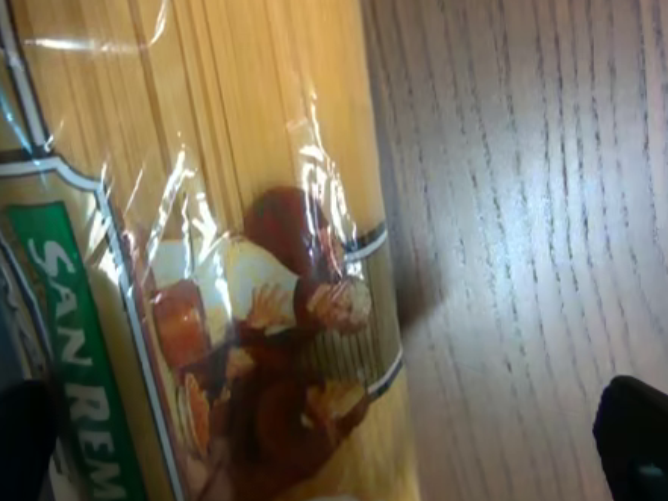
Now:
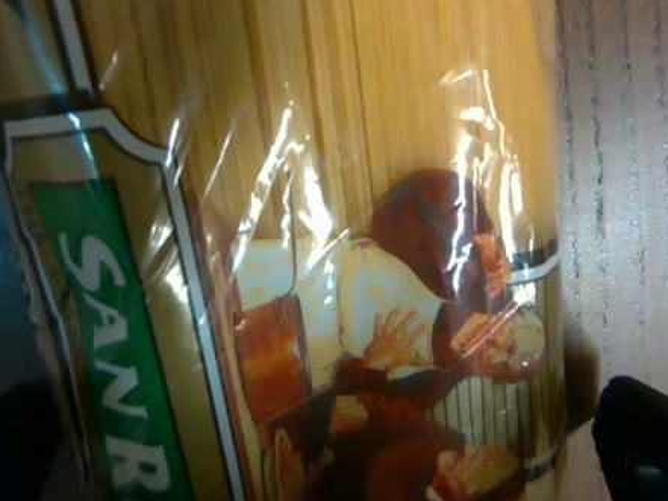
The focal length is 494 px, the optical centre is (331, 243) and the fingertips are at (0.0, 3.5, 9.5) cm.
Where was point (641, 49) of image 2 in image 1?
[445, 94]
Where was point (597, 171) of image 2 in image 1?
[423, 182]
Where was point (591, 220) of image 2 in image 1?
[422, 219]
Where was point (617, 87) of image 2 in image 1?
[431, 121]
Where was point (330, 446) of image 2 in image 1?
[227, 387]
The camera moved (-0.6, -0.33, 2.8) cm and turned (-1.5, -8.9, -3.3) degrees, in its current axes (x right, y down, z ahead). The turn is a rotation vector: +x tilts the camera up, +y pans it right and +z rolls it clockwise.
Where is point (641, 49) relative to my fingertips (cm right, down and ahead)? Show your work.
Match in image 1: (445, 94)
Lens distortion: small
Without the rotation = (445, 94) rotated by (1.5, 8.9, 3.3) degrees = (540, 81)
Shift in x = 540 - 641 = -101 px
Pixels from centre = 540 - 331 = 209 px
Depth = (focal length * move right - pixels from centre * move ahead) / shift = (494 * (-0.6) - 209 * 2.8) / (-101) = (-296.4 - 585.2) / (-101) = -881.6 / (-101) = 8.7 cm
Right of the camera = (x - centre x) * depth / focal length = (641 - 331) * 8.7 / 494 = 5.5 cm
Down from the camera = (y - centre y) * depth / focal length = (49 - 243) * 8.7 / 494 = -3.4 cm
From the fingertips = (right, down, depth) - fingertips = (5.5, -3.4, 8.7) - (0.0, 3.5, 9.5) = (5.5, -6.9, -0.8) cm
Between the fingers? no
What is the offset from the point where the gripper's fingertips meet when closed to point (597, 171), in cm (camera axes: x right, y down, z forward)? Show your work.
Match in image 1: (423, 182)
Lens distortion: small
Without the rotation = (423, 182) rotated by (1.5, 8.9, 3.3) degrees = (510, 174)
Shift in x = 510 - 597 = -87 px
Pixels from centre = 510 - 331 = 179 px
Depth = (focal length * move right - pixels from centre * move ahead) / shift = (494 * (-0.6) - 179 * 2.8) / (-87) = (-296.4 - 501.2) / (-87) = -797.6 / (-87) = 9.2 cm
Right of the camera = (x - centre x) * depth / focal length = (597 - 331) * 9.2 / 494 = 5.0 cm
Down from the camera = (y - centre y) * depth / focal length = (171 - 243) * 9.2 / 494 = -1.3 cm
From the fingertips = (right, down, depth) - fingertips = (5.0, -1.3, 9.2) - (0.0, 3.5, 9.5) = (5.0, -4.8, -0.3) cm
Between the fingers? no
